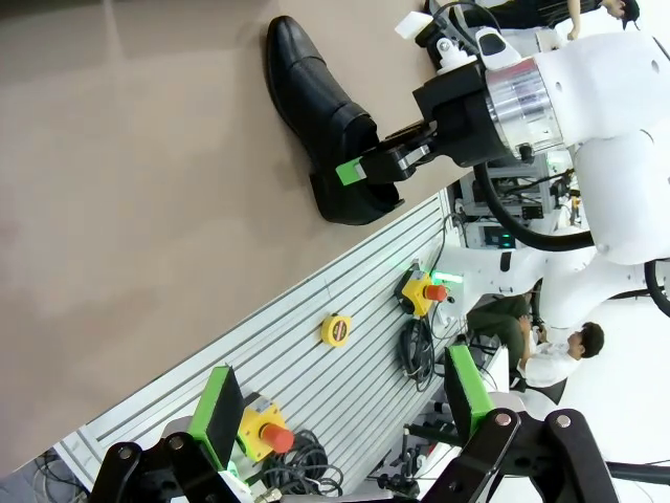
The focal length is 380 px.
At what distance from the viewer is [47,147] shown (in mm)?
242

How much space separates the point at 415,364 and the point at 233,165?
0.689m

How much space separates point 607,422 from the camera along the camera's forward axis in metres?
2.328

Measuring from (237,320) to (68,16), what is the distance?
35.8 centimetres

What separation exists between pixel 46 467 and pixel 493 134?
2.253ft

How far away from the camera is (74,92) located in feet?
0.830

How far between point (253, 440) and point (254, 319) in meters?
0.191

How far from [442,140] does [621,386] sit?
3.453m

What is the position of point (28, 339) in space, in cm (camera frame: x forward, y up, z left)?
(23.7, -6.8, 25.7)

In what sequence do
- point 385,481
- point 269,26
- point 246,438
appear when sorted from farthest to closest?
point 385,481, point 246,438, point 269,26

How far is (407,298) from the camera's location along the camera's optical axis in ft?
2.808

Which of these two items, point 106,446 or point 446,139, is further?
point 106,446

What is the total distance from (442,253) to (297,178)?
616 millimetres

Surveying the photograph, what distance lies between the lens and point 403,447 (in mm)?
888

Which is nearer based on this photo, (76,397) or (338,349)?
(76,397)

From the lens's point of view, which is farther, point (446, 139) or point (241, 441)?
point (241, 441)

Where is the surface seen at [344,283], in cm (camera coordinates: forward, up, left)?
(74.3, -5.1, -1.4)

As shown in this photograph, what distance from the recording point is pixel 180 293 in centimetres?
34.8

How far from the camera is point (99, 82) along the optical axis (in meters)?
0.269

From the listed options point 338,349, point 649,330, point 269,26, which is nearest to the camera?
point 269,26

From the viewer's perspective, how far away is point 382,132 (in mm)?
582

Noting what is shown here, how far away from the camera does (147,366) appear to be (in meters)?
0.322

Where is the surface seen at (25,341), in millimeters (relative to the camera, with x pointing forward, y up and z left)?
(234, -69, 259)
